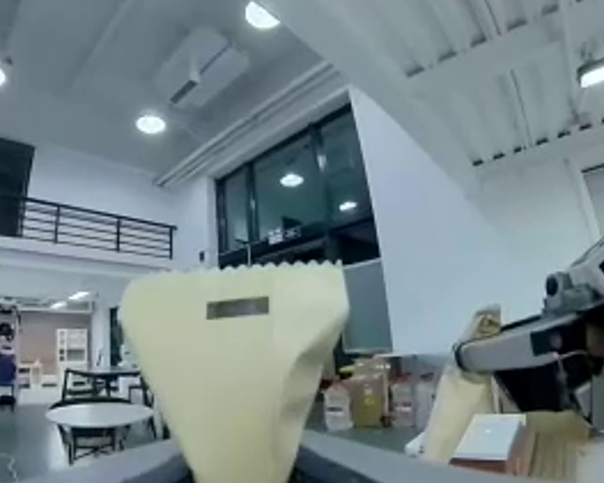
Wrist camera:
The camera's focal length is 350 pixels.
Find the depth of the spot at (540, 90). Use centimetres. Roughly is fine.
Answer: Approximately 253 cm.
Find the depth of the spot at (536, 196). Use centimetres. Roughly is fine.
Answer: Approximately 350 cm.
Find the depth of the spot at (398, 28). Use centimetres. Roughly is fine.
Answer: Approximately 190 cm.
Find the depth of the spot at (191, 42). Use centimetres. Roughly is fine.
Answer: Approximately 462 cm.
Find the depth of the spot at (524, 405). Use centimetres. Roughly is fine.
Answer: Approximately 29 cm.
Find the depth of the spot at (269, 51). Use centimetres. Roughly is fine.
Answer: Approximately 571 cm.
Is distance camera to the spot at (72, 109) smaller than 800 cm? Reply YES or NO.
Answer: YES.
